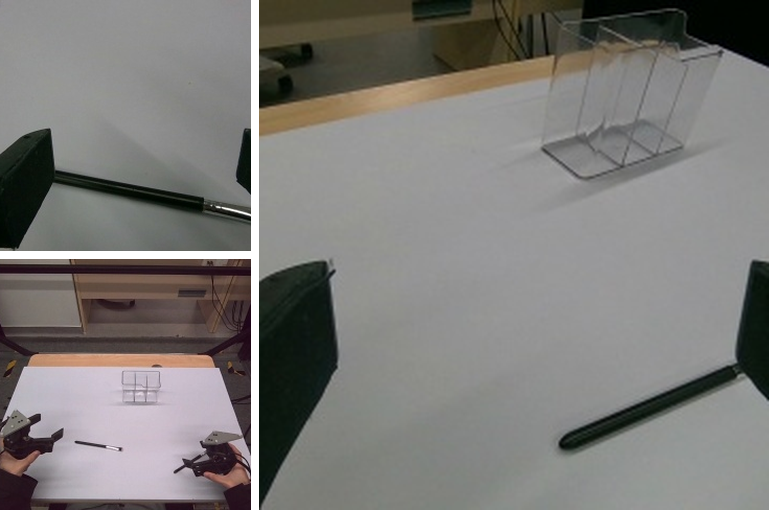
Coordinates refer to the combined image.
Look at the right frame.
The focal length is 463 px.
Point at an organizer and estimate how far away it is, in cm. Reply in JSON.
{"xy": [625, 90], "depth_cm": 32.3}
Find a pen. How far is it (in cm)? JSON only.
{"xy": [648, 409], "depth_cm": 22.0}
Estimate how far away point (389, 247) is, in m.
0.295
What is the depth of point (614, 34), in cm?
34.4
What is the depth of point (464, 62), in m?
1.954
